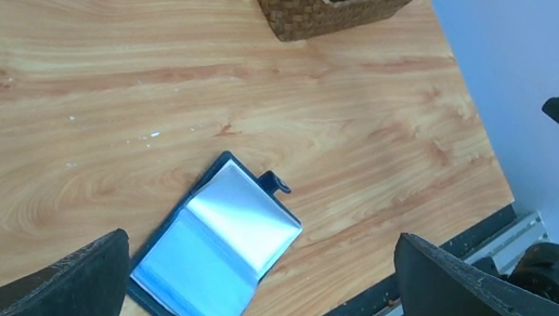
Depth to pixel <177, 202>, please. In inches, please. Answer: 16
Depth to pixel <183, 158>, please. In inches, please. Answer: 17
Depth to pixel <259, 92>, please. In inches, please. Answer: 20
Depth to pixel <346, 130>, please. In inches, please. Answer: 22
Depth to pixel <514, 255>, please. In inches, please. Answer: 28
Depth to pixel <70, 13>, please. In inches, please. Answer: 16
